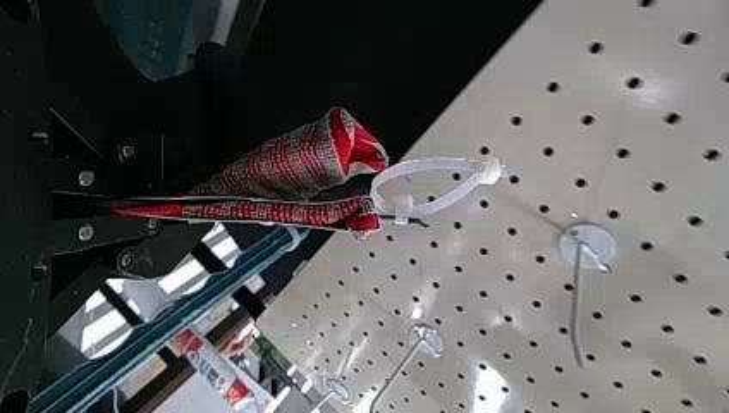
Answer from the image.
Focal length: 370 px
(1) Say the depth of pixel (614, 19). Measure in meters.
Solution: The camera is 0.202 m from pixel (614, 19).
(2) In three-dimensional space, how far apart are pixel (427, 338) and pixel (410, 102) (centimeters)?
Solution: Estimated: 21.9 cm.
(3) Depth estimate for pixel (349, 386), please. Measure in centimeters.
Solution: It's about 45.1 cm away.
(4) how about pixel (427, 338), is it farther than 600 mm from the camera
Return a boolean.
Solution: False
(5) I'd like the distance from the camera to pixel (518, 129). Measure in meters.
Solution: That's 0.247 m.
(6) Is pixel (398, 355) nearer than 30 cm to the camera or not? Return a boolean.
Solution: False
